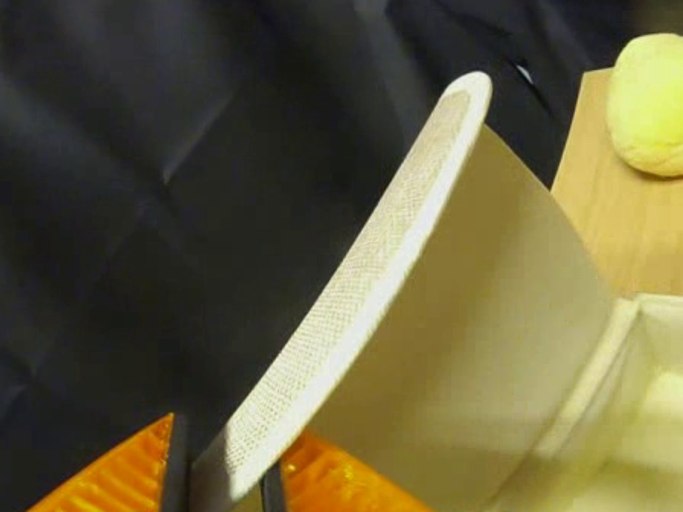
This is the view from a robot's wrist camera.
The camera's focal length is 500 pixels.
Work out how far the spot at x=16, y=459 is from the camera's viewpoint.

around 59.6 cm

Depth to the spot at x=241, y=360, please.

around 78.3 cm

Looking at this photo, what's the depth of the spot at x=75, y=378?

around 64.7 cm

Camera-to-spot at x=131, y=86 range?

around 66.3 cm

